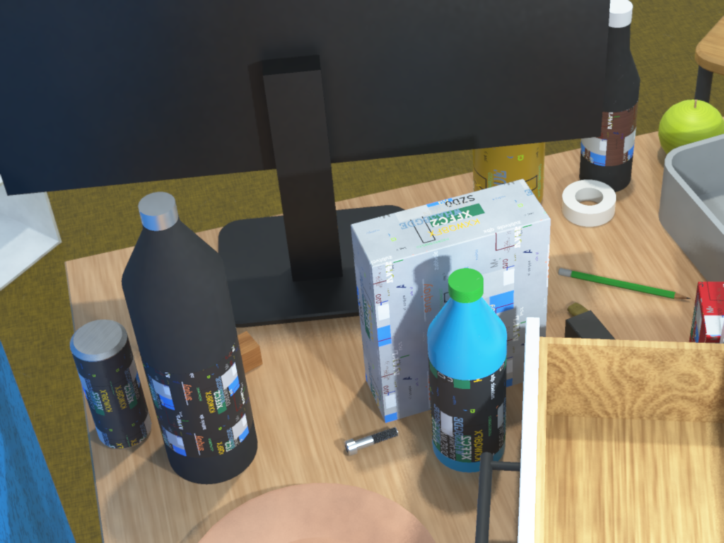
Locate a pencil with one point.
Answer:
[621,284]

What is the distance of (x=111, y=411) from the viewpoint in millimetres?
1226

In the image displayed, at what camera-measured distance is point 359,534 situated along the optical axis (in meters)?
1.168

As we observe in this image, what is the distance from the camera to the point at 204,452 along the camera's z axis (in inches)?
47.17

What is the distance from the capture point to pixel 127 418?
4.063ft

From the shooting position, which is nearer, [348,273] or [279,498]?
[279,498]

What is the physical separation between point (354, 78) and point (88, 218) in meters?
1.706

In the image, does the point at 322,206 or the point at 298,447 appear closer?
the point at 298,447

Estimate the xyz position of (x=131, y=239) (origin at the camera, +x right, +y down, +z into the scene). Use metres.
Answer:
(-0.499, -0.070, 2.806)

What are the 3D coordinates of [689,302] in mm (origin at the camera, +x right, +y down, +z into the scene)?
(344, 33, 1362)

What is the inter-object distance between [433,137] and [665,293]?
11.69 inches

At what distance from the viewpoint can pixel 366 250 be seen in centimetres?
114.3

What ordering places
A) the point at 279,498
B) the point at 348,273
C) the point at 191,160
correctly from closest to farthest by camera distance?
the point at 279,498
the point at 191,160
the point at 348,273

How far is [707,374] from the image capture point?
46.31 inches

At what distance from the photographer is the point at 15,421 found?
4.972 feet

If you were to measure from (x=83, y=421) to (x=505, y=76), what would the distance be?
141.1cm

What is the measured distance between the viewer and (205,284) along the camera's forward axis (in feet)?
3.541

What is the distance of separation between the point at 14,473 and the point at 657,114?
199.0cm
